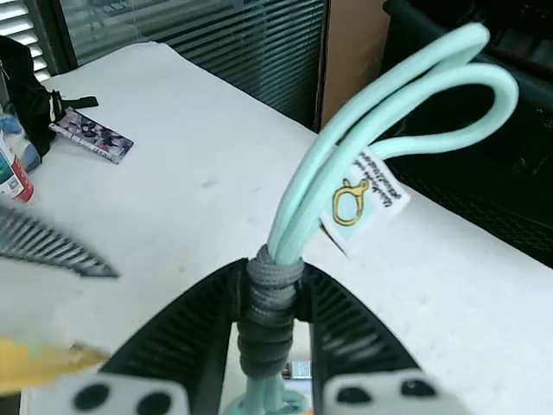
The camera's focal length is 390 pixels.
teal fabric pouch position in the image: no teal fabric pouch visible
the point at (199,343) z-depth: 9.3 cm
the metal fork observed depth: not in frame
